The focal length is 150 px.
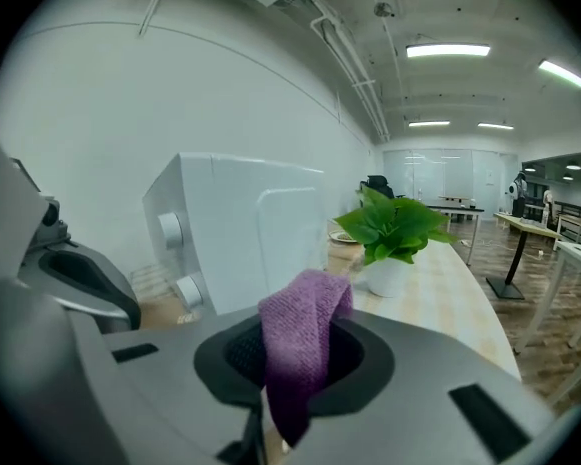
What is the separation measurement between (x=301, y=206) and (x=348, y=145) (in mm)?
2824

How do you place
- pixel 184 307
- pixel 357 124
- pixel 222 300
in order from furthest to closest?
pixel 357 124 > pixel 184 307 > pixel 222 300

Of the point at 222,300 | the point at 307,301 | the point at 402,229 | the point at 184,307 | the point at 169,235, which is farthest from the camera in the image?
the point at 184,307

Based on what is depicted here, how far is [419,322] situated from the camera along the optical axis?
17.8 centimetres

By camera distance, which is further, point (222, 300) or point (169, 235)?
point (222, 300)

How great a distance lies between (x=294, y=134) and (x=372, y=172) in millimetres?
3725

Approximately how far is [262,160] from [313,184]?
134 mm

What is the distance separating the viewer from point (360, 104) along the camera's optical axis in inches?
111.84

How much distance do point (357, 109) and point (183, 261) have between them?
166.53 inches

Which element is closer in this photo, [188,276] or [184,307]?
[188,276]

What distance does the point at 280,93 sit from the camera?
107.3 centimetres

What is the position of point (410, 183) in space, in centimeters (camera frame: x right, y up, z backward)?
(383.8, 156.6, -391.0)

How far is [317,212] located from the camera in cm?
30.5

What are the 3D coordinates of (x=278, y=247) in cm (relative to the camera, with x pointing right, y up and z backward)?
(-1.7, -2.1, -21.2)

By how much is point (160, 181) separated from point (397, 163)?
5.79 meters

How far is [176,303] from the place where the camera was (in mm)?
278

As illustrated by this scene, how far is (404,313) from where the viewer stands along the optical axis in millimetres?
206

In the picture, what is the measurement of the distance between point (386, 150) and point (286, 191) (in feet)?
18.89

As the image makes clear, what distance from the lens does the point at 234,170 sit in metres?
0.14

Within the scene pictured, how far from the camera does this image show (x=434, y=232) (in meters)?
0.18

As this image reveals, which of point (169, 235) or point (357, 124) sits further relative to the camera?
point (357, 124)

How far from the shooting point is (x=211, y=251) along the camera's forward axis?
0.436ft

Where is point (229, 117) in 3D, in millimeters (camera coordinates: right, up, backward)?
(-396, 734, -789)
